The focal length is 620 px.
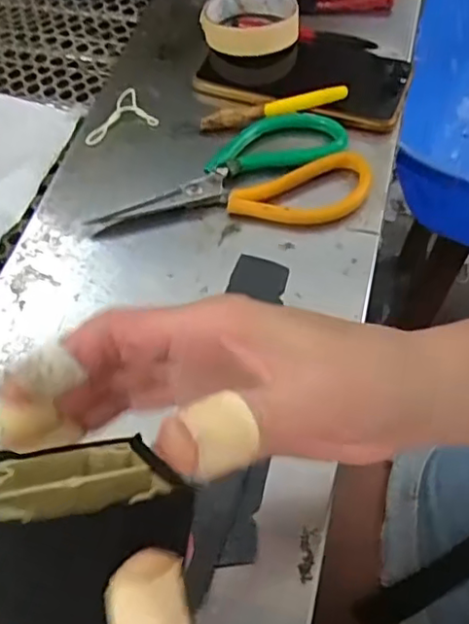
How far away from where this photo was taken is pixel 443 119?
0.853 metres

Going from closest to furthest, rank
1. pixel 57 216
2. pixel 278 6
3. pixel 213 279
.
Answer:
pixel 213 279 < pixel 57 216 < pixel 278 6

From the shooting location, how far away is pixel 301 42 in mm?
528

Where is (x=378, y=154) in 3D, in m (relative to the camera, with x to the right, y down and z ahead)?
(0.105, -0.115, 0.455)

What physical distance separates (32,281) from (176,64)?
23.4 centimetres

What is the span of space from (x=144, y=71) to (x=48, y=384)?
0.375 metres

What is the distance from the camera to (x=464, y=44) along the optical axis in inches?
35.21

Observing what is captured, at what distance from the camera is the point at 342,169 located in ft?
1.454

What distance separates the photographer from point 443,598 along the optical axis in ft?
1.406

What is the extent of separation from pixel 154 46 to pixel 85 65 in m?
0.063

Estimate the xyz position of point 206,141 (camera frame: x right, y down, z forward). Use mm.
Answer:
(-21, -128, 476)

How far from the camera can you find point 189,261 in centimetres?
40.2

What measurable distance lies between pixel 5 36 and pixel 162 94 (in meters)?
0.181

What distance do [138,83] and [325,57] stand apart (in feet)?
0.528

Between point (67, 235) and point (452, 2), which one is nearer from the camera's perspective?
point (67, 235)

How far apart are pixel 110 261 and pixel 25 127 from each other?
6.75 inches

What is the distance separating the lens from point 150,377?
0.228 m

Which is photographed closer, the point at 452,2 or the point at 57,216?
the point at 57,216

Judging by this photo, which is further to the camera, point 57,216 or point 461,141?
point 461,141

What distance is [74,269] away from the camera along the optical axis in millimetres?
406

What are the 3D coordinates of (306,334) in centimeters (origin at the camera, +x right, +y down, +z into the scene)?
(2.4, 0.8, 20.0)

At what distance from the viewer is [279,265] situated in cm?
40.0

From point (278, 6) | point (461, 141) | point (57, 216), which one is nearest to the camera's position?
point (57, 216)
